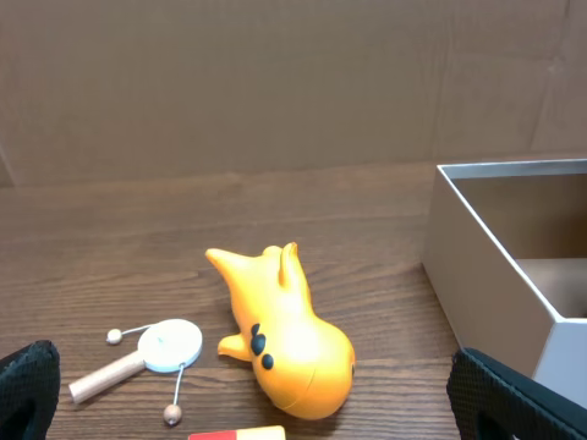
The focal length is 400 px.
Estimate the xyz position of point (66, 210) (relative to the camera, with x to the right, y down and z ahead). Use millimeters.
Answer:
(-315, -13, 525)

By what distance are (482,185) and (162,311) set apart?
0.301 metres

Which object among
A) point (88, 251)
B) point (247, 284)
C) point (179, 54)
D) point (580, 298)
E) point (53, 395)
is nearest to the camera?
point (53, 395)

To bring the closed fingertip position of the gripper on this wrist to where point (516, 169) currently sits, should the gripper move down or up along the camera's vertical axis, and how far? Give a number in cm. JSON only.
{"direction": "up", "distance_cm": 7.6}

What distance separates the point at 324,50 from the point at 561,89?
0.335 metres

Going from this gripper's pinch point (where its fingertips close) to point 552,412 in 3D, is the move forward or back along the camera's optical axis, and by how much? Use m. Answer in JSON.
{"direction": "back", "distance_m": 0.026}

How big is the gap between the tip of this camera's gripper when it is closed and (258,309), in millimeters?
179

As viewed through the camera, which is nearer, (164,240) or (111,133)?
(164,240)

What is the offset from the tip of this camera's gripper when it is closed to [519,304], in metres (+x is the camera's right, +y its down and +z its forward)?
(0.133, 0.013, 0.134)

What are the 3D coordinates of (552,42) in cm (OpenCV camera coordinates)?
(33.5, -23.2, 54.5)

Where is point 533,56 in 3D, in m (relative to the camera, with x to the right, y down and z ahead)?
(0.317, -0.217, 0.553)

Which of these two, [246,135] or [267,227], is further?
[246,135]

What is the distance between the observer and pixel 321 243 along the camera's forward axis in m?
0.436

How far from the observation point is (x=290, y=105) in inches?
22.16

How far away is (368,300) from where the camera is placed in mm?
358

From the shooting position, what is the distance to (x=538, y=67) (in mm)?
561

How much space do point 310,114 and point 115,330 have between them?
39.0 centimetres

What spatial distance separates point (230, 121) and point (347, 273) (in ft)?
0.980

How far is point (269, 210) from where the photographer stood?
1.651 ft

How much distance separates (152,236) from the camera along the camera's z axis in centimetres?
46.0

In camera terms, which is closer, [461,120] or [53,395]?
[53,395]

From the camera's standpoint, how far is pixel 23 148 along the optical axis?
56.8 centimetres

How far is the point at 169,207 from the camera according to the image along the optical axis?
524 mm

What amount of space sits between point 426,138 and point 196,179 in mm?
348

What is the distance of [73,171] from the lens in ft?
1.942

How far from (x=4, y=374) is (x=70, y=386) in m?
0.233

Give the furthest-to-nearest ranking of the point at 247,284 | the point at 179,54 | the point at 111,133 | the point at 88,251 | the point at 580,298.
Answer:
the point at 111,133
the point at 179,54
the point at 88,251
the point at 580,298
the point at 247,284
